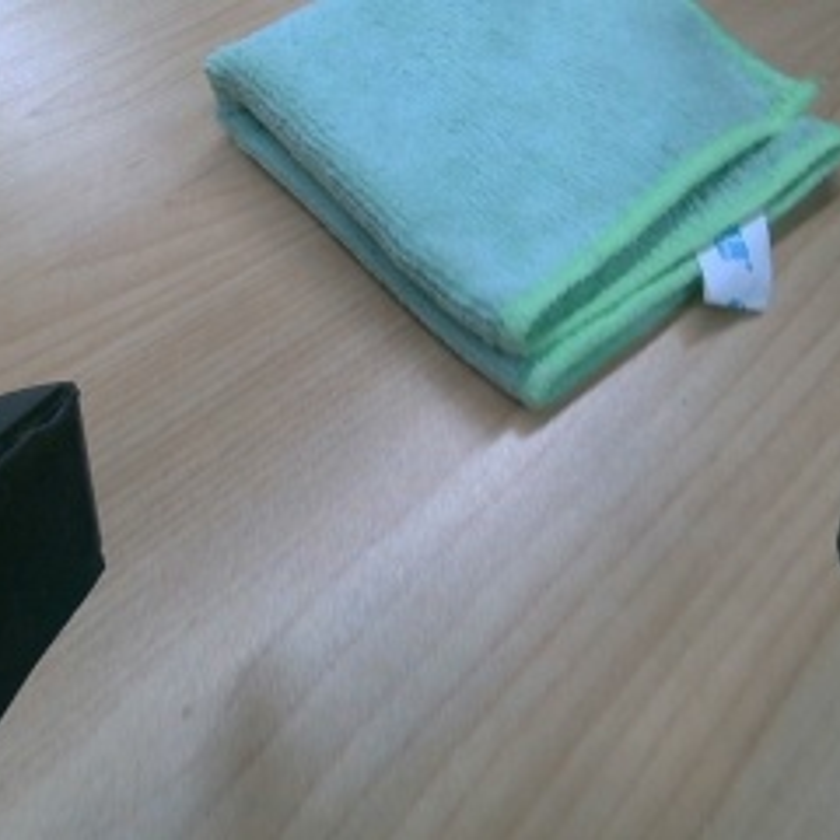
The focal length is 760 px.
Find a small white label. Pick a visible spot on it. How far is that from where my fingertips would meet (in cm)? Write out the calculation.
Where the fingertips would meet: pixel (488, 434), depth ≈ 11.2 cm
Small white label: pixel (736, 267), depth ≈ 17.6 cm
Forward = object depth - fingertip depth = 17.6 - 11.2 = 6.4 cm
Right of the fingertips ≈ 6.3 cm
Down from the fingertips ≈ -3.7 cm
Total distance = √(forward² + right² + down²) = √(6.4² + 6.3² + (-3.7)²) = 9.7 cm
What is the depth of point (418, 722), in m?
0.136
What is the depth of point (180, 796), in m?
0.130
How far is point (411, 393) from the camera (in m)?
0.170
